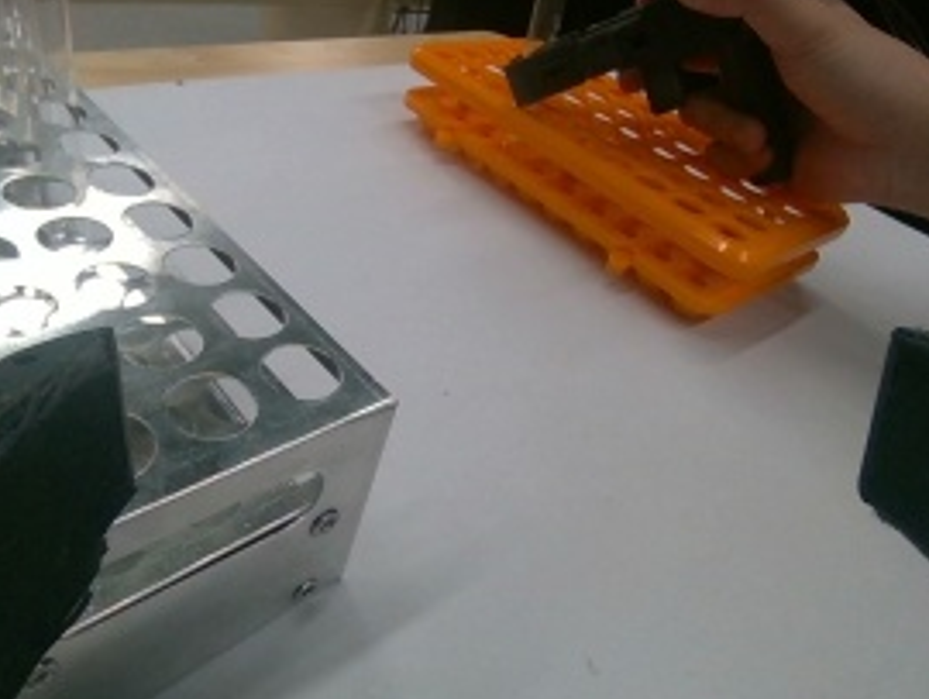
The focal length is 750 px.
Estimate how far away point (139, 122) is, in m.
0.40
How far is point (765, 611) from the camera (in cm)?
24.4
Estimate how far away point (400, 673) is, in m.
0.20
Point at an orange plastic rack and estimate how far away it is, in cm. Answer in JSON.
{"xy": [713, 239], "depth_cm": 33.9}
